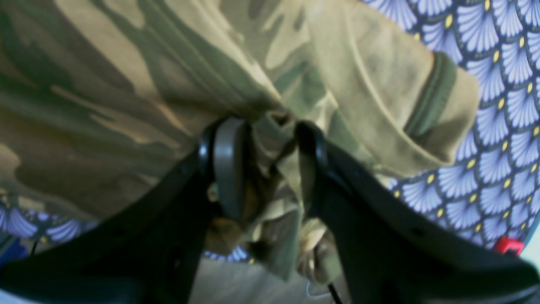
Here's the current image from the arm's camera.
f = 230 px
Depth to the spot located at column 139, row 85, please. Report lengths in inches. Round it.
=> 4
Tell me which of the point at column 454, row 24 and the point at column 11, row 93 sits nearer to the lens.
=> point at column 11, row 93
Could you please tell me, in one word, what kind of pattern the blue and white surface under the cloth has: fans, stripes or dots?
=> Fans
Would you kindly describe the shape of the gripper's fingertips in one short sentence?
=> They are narrow and rounded at the tips, widening towards the bottom of the photo.
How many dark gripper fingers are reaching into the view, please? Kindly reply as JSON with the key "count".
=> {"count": 2}
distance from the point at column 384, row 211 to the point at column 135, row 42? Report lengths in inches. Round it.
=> 4
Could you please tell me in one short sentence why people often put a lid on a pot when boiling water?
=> A lid keeps the heat in, so the water boils sooner.
